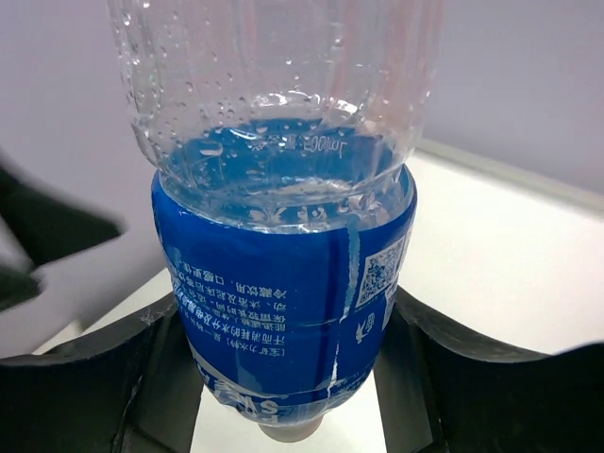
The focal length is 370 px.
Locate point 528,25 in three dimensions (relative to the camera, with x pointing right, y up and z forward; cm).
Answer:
(28.5, 25.8, 46.7)

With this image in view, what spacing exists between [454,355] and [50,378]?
2.52 inches

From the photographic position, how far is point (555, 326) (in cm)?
43.7

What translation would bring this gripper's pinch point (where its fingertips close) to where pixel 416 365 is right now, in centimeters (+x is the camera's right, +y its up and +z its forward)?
(2.9, -0.9, -7.1)

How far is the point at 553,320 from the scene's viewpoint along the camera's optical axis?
0.443m

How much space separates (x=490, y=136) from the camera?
2.020ft

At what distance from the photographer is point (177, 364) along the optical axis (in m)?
0.102

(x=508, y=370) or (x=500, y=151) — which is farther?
(x=500, y=151)

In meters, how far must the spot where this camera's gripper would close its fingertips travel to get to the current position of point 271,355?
0.070

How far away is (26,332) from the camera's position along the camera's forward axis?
64.8 cm

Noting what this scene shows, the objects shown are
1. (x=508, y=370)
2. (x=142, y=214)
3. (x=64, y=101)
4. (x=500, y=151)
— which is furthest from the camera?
(x=142, y=214)

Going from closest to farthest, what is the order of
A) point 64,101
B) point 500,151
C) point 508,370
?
point 508,370 < point 64,101 < point 500,151

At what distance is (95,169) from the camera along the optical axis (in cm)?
61.1

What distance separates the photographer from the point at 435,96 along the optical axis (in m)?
0.651

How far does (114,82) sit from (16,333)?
460mm

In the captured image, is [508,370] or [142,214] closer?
[508,370]

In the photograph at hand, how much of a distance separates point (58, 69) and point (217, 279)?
615mm

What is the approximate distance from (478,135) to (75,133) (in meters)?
0.655

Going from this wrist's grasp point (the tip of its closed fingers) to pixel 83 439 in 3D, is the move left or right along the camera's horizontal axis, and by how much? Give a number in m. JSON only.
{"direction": "left", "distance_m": 0.033}

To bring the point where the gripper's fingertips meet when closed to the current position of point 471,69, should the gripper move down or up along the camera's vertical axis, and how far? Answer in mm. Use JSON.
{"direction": "up", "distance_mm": 263}

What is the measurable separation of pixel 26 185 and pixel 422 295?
1.515 ft

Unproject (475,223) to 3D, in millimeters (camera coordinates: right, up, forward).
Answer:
(266, 10, 577)

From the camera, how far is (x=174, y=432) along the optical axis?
0.098 metres

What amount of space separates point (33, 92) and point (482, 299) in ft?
2.237

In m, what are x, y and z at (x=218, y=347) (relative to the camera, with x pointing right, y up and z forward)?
(-0.019, -0.026, 0.083)

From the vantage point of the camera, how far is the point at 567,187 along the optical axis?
564 mm

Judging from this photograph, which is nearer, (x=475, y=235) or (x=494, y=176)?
(x=475, y=235)
